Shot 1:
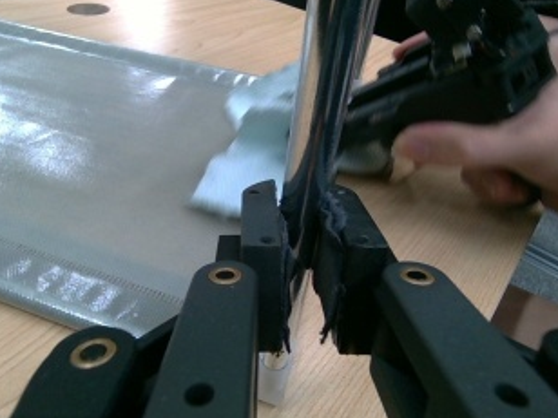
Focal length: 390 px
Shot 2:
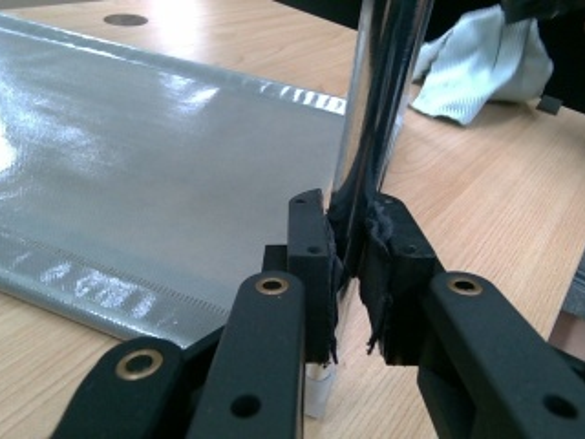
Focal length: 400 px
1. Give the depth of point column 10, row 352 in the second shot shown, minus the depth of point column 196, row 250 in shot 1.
-1.8 inches.
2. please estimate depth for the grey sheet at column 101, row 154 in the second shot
10.4 inches.
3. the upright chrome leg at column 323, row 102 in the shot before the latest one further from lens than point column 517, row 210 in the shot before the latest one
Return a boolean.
False
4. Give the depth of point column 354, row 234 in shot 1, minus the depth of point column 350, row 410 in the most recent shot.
-2.8 inches.
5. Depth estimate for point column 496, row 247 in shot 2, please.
9.2 inches.
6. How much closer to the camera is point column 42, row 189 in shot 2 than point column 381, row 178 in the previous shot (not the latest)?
1.8 inches.
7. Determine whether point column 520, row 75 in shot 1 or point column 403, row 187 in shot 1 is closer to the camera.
Point column 520, row 75 in shot 1.
